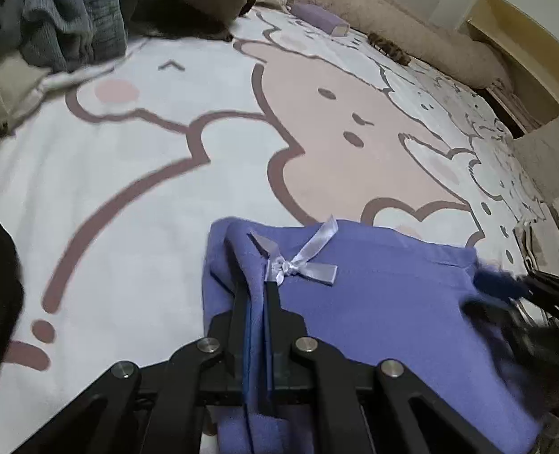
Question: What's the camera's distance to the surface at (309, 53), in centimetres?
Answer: It's about 38.2 centimetres away.

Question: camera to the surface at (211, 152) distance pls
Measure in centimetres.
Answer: I'd say 18.8 centimetres.

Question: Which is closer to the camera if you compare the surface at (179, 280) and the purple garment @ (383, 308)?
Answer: Should be the surface at (179, 280).

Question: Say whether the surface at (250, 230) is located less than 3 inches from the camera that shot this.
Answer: No.

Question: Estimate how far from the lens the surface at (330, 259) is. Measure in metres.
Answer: The depth is 0.162 metres.

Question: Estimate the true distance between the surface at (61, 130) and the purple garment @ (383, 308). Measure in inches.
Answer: ~10.2 inches

